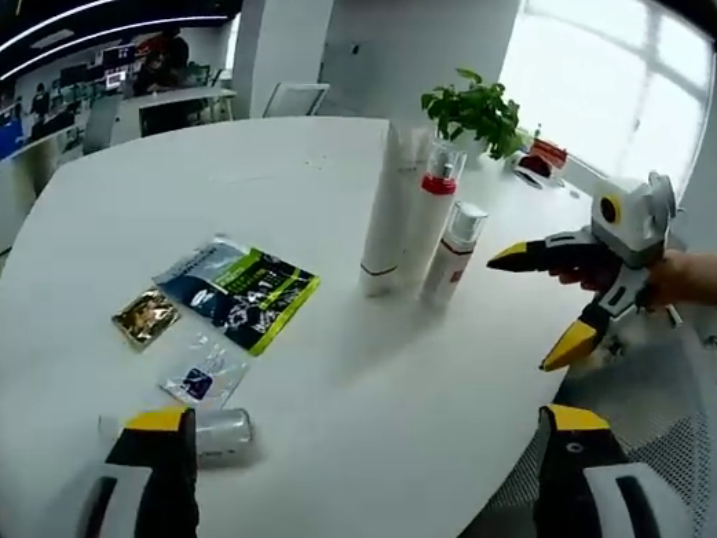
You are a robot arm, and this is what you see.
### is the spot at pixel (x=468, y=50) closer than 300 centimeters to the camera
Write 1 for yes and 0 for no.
1

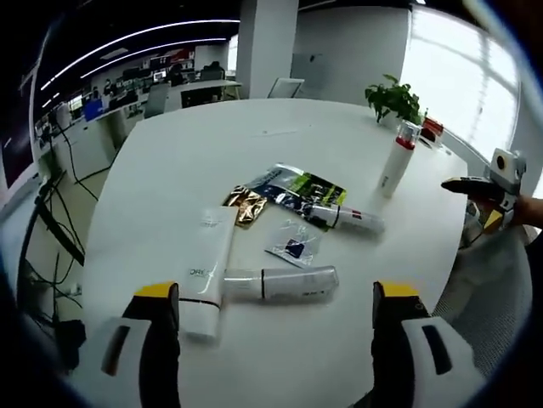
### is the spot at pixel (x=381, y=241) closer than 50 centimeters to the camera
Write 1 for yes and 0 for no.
1

